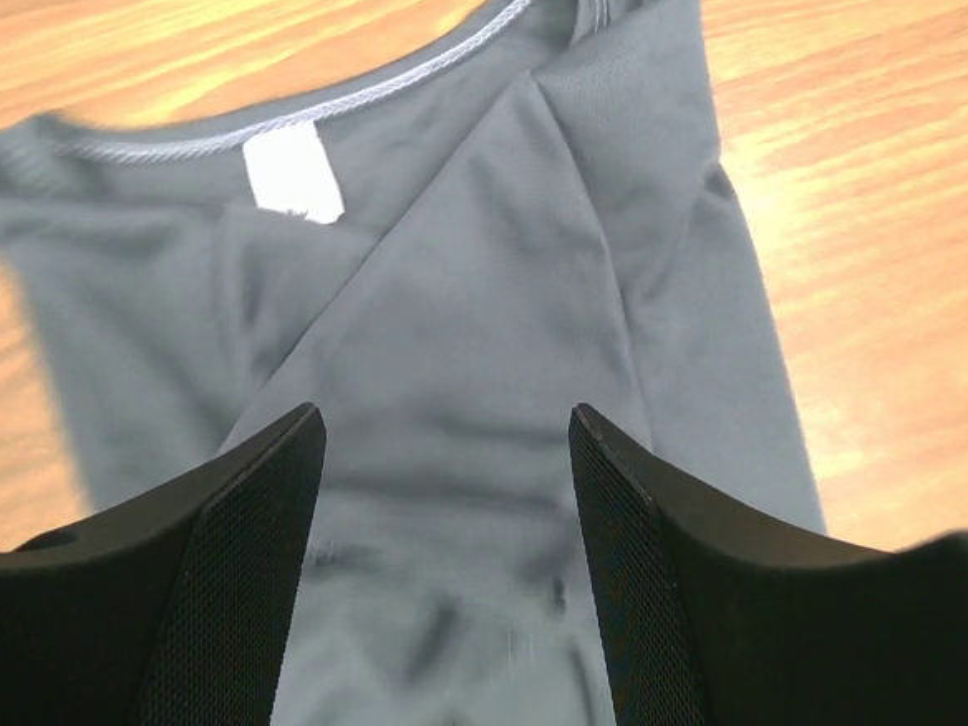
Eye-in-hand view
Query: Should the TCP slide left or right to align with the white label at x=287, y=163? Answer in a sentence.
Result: That's left.
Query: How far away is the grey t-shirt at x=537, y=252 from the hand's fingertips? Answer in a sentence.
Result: That's about 0.086 meters.
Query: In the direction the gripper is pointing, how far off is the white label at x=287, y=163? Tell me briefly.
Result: 0.094 meters ahead.
